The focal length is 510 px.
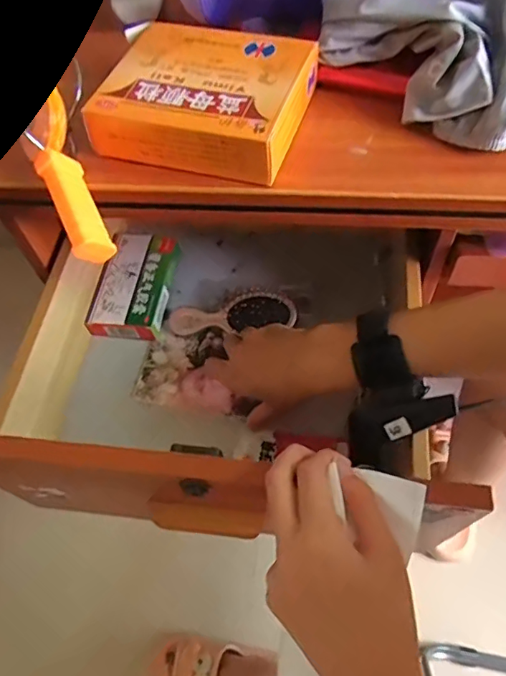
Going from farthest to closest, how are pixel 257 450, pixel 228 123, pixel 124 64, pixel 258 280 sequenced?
pixel 258 280
pixel 257 450
pixel 124 64
pixel 228 123

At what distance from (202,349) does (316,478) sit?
0.873 ft

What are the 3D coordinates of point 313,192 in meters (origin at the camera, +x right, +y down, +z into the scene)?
(0.043, -0.103, 0.364)

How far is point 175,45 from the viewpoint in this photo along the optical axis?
39.9 centimetres

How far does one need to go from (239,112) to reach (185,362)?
266mm

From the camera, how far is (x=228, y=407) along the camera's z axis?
50.7cm

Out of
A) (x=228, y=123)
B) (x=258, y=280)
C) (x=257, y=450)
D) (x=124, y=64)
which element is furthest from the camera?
(x=258, y=280)

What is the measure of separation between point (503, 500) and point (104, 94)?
81.5cm

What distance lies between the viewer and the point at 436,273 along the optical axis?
47.9 cm

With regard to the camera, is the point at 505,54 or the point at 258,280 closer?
the point at 505,54

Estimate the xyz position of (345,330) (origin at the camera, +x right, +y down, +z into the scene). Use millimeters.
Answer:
(70, -6, 389)

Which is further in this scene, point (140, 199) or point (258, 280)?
point (258, 280)

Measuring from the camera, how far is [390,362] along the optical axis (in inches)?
13.96

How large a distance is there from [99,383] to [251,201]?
631 mm

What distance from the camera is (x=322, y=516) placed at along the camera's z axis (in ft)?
0.949

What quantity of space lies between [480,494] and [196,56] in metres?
0.369

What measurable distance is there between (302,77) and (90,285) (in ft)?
1.024

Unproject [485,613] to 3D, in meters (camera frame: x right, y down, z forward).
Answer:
(0.382, 0.451, 0.841)

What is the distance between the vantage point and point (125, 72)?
1.263 ft

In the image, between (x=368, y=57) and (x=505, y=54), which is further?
(x=368, y=57)

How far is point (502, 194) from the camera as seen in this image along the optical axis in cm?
35.0

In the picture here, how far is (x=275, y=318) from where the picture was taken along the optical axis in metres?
0.529

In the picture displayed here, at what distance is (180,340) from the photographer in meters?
0.554
